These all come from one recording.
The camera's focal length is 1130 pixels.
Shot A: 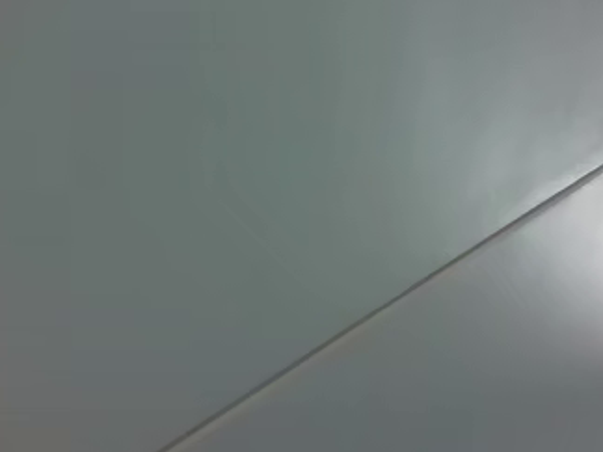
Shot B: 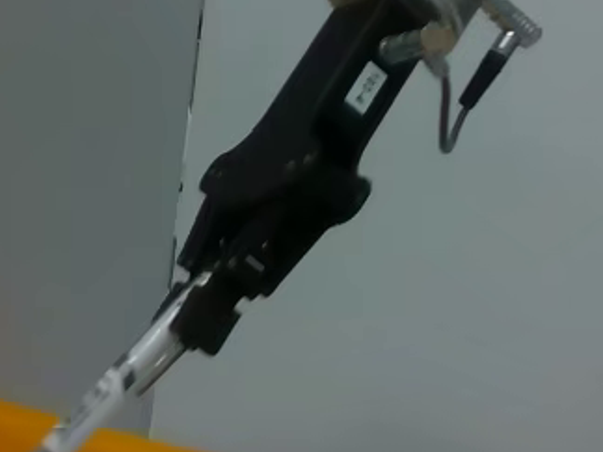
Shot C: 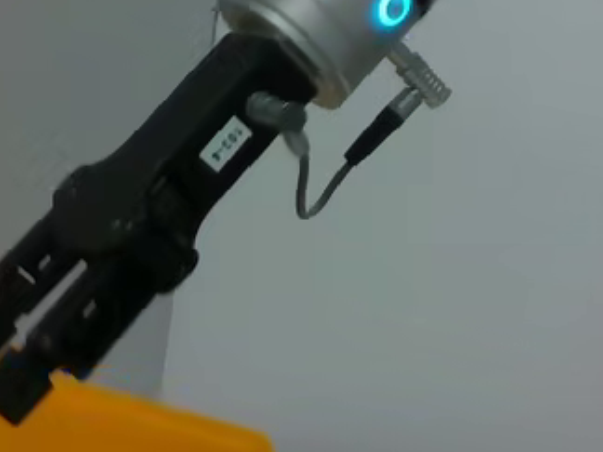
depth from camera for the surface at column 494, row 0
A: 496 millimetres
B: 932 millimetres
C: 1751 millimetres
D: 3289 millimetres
B: 932 millimetres
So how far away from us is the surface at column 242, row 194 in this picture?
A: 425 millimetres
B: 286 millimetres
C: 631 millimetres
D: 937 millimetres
D: 937 millimetres
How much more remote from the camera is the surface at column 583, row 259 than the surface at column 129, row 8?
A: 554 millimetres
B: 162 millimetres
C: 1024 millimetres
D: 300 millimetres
B: 162 millimetres
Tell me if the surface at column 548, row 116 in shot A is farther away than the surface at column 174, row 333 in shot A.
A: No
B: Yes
B: Yes
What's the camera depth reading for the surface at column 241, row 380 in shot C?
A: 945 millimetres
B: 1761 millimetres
A: 945 millimetres
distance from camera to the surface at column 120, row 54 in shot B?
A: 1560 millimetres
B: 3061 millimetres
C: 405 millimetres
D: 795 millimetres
D: 795 millimetres
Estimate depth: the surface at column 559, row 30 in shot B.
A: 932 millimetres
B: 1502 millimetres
A: 932 millimetres
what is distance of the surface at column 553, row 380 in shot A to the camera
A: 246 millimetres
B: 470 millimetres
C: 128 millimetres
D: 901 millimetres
D: 901 millimetres
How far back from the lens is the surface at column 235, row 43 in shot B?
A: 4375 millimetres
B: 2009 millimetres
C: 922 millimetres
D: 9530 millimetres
C: 922 millimetres
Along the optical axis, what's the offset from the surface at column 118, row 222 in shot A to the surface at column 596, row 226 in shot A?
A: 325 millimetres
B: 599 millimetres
A: 325 millimetres
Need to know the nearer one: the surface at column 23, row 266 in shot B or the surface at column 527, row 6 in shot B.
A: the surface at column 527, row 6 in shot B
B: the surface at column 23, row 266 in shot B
B: the surface at column 23, row 266 in shot B
